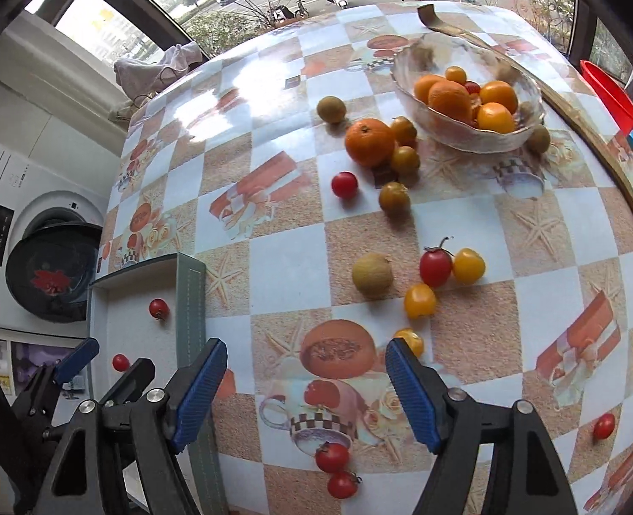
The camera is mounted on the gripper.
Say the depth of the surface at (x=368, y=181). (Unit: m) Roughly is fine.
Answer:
about 0.19 meters
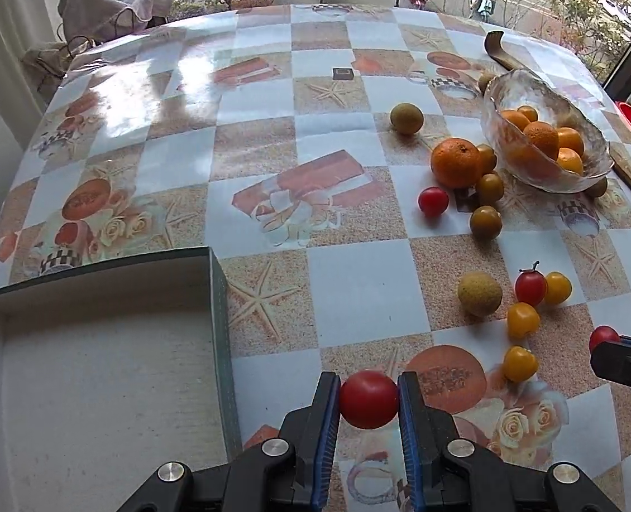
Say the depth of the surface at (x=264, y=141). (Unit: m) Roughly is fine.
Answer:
about 0.26 meters
